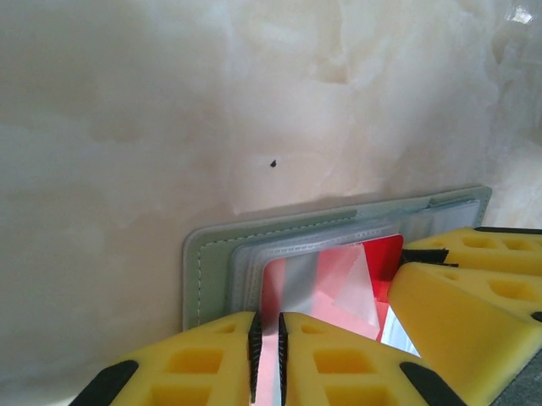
Question: Depth estimate for the point at x=227, y=332, please. (Unit: mm)
Answer: Maybe 77 mm.

Question: Need depth of the point at x=84, y=145 from the camera. (Unit: mm)
Answer: The depth is 61 mm.

Question: Looking at this photo, would you say the point at x=226, y=272 is nearer to the camera than the point at x=388, y=277?
Answer: yep

Question: So how far away from us is the point at x=536, y=283 in this picture in mm?
Answer: I'd estimate 89 mm.

Question: What's the distance from my viewpoint to the point at x=279, y=45 in mm?
Answer: About 75 mm from the camera.

